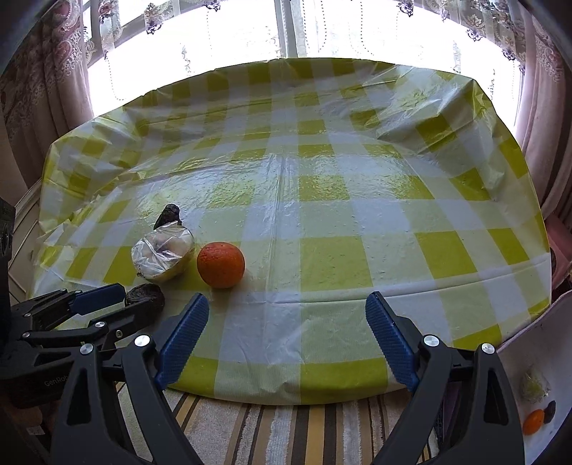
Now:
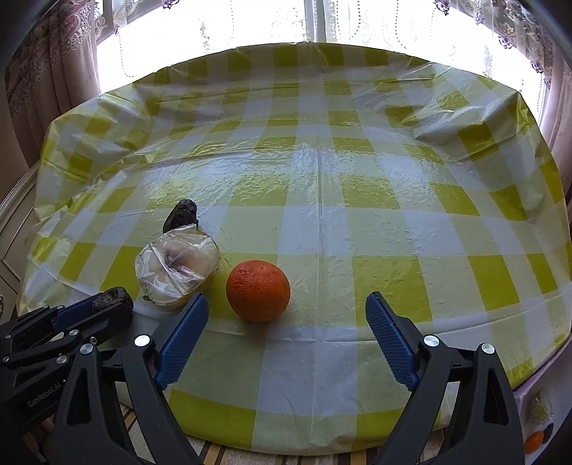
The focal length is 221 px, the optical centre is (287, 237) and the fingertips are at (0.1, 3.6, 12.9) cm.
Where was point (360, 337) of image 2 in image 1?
[303, 300]
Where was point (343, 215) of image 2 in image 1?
[297, 208]
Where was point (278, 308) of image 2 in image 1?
[233, 274]
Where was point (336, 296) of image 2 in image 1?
[286, 268]
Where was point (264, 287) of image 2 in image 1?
[221, 257]
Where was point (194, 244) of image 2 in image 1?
[176, 234]
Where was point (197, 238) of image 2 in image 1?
[178, 230]
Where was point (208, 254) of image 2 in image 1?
[185, 240]
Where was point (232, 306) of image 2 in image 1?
[201, 275]
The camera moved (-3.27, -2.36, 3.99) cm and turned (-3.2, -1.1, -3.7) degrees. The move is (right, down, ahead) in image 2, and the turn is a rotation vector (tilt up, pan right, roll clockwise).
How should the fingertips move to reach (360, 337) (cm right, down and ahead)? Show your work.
Same point in image 1: (303, 300)
Lens distortion: too large to triangulate
Depth by eye ≈ 12.1 cm
Right of the camera ≈ 4.5 cm
Down from the camera ≈ 6.2 cm
Offset = (right, down, depth) − fingertips = (4.5, 6.2, 12.1) − (0.1, 3.6, 12.9) = (4.4, 2.6, -0.8) cm
Between the fingers? no
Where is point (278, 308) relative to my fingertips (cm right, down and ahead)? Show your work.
Same point in image 1: (233, 274)
Lens distortion: small
With the camera's turn undone = (233, 274) rotated by (3.2, 1.1, 3.7) degrees = (236, 258)
Disparity in y = 258 − 308 = -50 px
Pixels from centre = 258 − 237 = 21 px
Depth = (focal length × move down − pixels from centre × move ahead) / disparity = (221 × (-2.36) − 21 × 3.99) / (-50) = (-521.56 − 83.79) / (-50) = -605.35 / (-50) = 12.1 cm
Right of the camera ≈ -0.5 cm
Down from the camera ≈ 4.1 cm
Offset = (right, down, depth) − fingertips = (-0.5, 4.1, 12.1) − (0.1, 3.6, 12.9) = (-0.6, 0.5, -0.8) cm
Between the fingers? yes
